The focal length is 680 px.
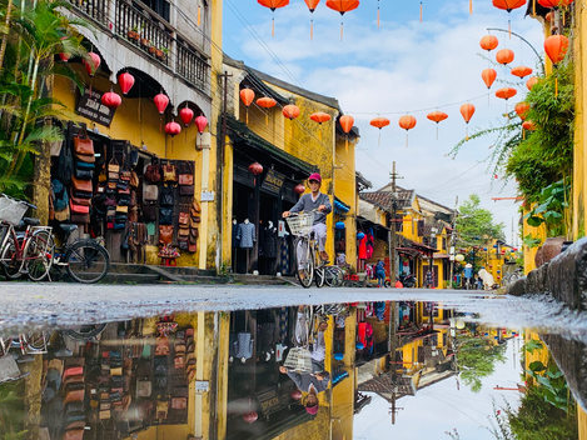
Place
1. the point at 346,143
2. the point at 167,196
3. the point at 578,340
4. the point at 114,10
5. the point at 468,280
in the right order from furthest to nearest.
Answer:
the point at 468,280
the point at 346,143
the point at 167,196
the point at 114,10
the point at 578,340

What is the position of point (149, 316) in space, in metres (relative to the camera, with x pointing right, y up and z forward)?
(-0.68, -0.46, 3.33)

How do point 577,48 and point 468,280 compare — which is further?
point 468,280

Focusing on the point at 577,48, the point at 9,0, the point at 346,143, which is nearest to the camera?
the point at 577,48

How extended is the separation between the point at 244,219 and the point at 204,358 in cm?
1716

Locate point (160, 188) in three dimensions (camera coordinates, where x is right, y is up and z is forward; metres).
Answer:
(-2.60, 0.64, 13.63)

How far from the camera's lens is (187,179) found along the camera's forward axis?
14016 mm

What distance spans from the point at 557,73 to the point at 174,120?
920 centimetres

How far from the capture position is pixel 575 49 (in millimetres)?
6991

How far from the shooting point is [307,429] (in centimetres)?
105

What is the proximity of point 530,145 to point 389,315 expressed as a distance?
14.8ft

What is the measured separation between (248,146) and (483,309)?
39.7 feet

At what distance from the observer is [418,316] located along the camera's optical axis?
4.46 metres

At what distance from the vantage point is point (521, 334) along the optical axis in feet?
8.93

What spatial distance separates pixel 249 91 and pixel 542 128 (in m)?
9.93

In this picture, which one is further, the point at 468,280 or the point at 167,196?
the point at 468,280

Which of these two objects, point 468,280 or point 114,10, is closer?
point 114,10

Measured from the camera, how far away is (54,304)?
384 centimetres

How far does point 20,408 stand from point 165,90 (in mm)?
12466

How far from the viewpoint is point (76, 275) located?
935cm

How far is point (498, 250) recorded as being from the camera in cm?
6376

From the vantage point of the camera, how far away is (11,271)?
8507 millimetres

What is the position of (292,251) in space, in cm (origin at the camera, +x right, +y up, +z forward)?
(-2, -92, 1974)
